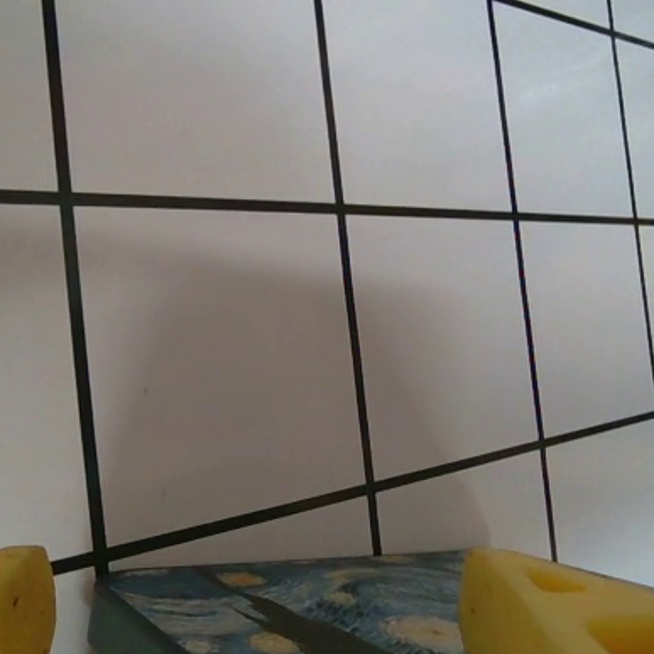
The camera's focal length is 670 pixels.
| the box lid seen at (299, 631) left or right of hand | right |
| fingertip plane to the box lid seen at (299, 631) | 3.6 centimeters |
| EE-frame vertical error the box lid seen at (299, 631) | 5.3 centimeters down |
